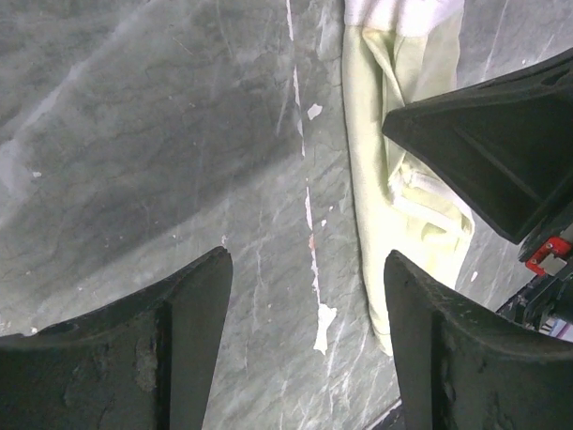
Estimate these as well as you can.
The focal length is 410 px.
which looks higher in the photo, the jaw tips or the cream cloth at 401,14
the cream cloth at 401,14
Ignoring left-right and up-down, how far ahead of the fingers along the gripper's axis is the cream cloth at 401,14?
4.0 in
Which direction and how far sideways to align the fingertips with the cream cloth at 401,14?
right 1.6 in
